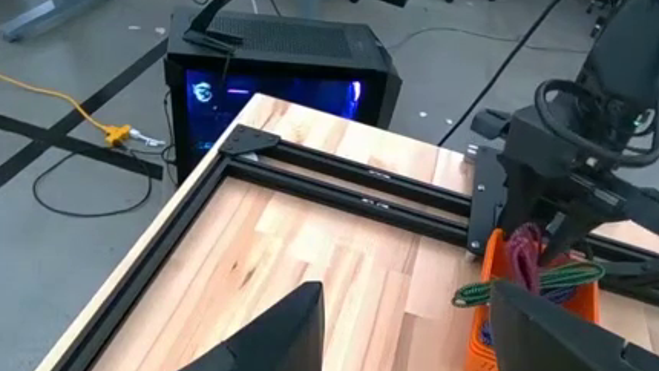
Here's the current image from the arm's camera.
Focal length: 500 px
Of pixel x=132, y=60 and pixel x=199, y=141, the one sitting further away is pixel x=132, y=60.
Of pixel x=428, y=19 and pixel x=54, y=69, the one sitting further away is pixel x=428, y=19.
Of pixel x=350, y=249 and pixel x=485, y=166, the one sitting further away is pixel x=485, y=166.
Looking through the camera, pixel x=31, y=367 is about 4.1ft away.
Measured in 3D, the distance from pixel x=199, y=141 to pixel x=31, y=367 is 2.3ft.
From pixel x=54, y=69 to pixel x=350, y=249 it is 6.9ft.
Pixel x=485, y=166 lies at a distance from pixel x=428, y=19 of about 9.4ft.
